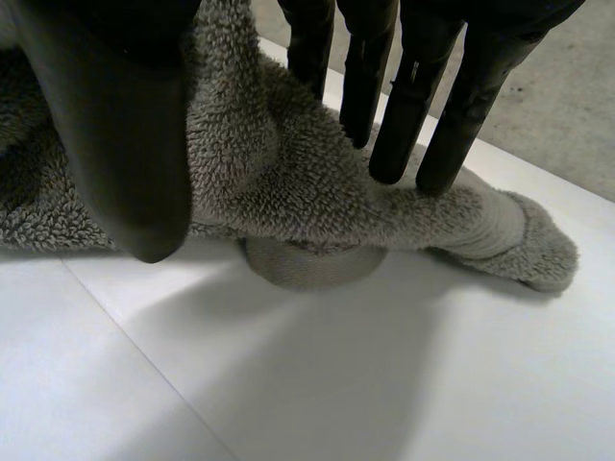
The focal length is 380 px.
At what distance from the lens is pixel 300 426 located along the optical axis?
0.11m

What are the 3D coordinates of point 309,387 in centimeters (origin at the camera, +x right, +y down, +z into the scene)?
(0.2, 5.2, 12.3)

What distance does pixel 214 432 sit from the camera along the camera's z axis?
105 mm

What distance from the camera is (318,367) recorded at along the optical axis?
13.0 cm

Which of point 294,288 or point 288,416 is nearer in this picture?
point 288,416

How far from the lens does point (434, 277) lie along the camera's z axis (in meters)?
0.19

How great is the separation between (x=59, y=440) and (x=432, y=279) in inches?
6.34

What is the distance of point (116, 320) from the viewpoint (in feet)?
0.40

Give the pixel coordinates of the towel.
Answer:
[279, 172]

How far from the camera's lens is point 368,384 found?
130 millimetres

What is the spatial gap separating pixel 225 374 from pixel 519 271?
15.9 cm

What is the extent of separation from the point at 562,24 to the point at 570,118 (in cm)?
11.2

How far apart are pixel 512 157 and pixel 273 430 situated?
517mm

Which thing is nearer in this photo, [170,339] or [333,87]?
[170,339]

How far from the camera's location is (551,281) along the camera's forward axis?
0.652 feet

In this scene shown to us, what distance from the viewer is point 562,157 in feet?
1.61

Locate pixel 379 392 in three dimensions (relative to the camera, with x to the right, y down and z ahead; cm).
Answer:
(2.6, 5.7, 12.9)

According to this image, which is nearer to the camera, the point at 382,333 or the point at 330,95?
the point at 382,333
